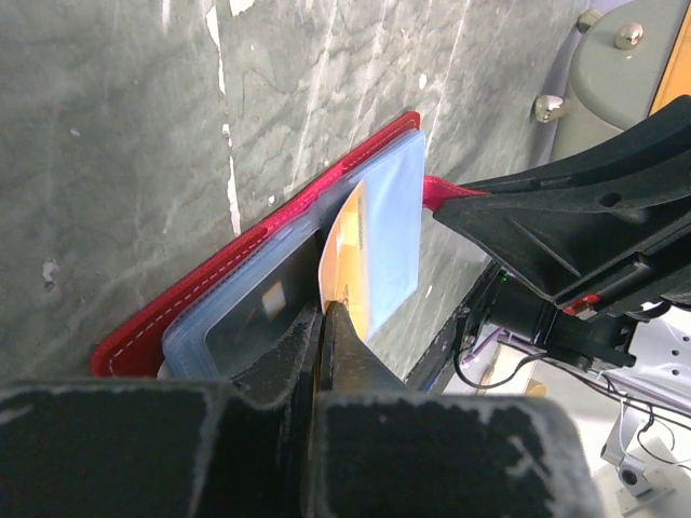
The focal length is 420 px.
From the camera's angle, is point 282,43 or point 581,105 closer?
point 282,43

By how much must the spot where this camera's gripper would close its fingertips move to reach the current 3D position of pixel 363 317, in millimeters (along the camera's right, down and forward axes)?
(7, 7, 44)

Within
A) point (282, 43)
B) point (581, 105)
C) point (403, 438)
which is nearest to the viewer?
point (403, 438)

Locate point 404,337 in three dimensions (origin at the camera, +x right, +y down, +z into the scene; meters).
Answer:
(0.042, 0.053, 0.296)

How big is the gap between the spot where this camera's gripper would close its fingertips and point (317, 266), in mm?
21

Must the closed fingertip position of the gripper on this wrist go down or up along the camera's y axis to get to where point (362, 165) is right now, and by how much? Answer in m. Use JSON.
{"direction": "up", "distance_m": 0.055}

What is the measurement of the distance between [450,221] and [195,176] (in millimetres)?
155

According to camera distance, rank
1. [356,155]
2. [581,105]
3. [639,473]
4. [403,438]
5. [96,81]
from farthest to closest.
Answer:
[639,473], [581,105], [356,155], [96,81], [403,438]

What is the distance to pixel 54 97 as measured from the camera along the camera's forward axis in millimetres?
72

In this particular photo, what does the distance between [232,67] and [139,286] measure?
2.25 inches

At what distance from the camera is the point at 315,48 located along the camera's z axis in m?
0.124

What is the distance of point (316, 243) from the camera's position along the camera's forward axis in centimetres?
14.7

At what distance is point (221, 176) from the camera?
11.0 centimetres

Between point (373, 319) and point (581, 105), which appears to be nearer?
point (373, 319)

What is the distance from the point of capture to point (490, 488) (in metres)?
0.029

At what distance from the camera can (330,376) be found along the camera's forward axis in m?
0.083

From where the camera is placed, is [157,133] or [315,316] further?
[315,316]

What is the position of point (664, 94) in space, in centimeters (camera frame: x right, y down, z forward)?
(26.7, -14.0, 35.0)

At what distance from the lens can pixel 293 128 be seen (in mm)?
127

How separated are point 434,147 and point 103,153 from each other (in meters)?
0.178

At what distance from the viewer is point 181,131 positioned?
96 mm

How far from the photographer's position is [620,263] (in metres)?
0.199

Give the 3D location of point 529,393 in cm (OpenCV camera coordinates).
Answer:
(40.7, 29.0, 92.4)

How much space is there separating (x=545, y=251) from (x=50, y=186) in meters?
0.216

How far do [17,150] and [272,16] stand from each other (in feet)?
0.222

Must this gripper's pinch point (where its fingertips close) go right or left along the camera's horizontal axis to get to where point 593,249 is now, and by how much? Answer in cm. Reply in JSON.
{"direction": "right", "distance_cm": 12.1}

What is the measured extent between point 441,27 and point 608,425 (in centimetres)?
105.4
